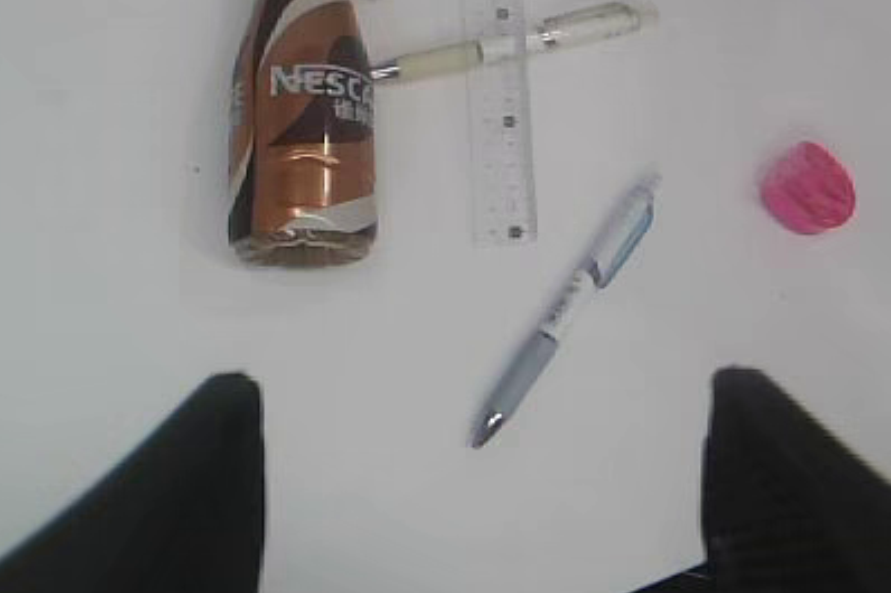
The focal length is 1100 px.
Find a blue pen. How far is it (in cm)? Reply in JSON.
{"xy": [623, 231], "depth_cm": 48.7}
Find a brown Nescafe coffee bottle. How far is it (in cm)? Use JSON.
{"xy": [303, 153], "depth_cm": 40.9}
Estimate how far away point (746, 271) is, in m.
0.51
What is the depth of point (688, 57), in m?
0.53
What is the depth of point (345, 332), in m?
0.45
